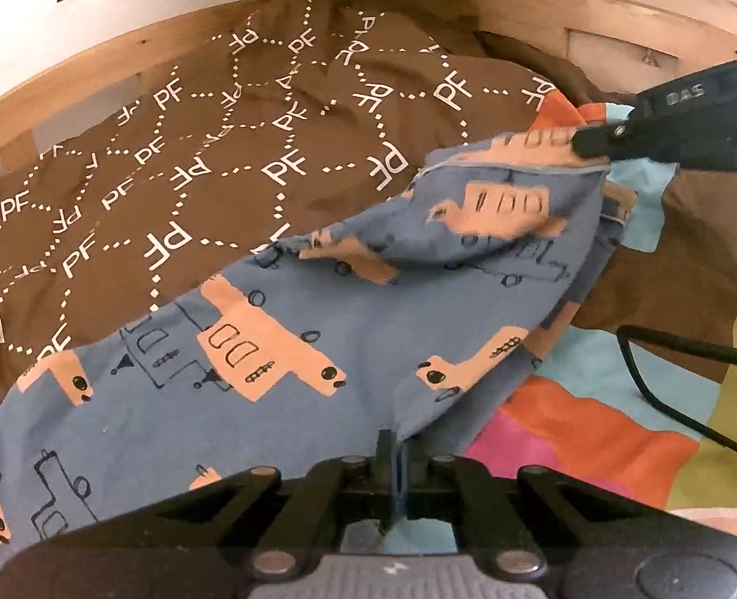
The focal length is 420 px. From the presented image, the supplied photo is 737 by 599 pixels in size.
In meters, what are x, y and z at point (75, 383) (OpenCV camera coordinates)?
(-0.158, 0.040, 0.179)

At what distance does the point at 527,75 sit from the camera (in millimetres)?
304

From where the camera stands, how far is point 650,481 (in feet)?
0.475

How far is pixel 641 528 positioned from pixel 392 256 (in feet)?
0.638

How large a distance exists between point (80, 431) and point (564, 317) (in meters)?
0.265

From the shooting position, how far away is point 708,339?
17.1 centimetres

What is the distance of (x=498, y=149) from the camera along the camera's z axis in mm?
236

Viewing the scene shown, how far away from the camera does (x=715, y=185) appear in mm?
222

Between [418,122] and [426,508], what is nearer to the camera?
[426,508]

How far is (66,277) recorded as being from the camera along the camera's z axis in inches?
9.11

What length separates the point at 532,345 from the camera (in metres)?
0.203

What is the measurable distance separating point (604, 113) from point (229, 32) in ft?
1.242

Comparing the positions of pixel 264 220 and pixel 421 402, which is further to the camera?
pixel 264 220

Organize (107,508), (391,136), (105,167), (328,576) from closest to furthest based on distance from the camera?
(328,576), (107,508), (391,136), (105,167)

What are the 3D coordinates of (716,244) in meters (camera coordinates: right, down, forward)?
(0.226, -0.043, 0.201)

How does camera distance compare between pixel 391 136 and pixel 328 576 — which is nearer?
pixel 328 576

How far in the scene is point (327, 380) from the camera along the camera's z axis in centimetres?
19.7

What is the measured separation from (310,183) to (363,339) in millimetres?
128

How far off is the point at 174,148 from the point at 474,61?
0.268m

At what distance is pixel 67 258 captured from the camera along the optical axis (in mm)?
245

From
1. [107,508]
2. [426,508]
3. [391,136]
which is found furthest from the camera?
[391,136]

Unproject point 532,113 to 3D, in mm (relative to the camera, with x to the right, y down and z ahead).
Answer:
(130, -156, 298)

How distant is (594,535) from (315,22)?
49.0cm
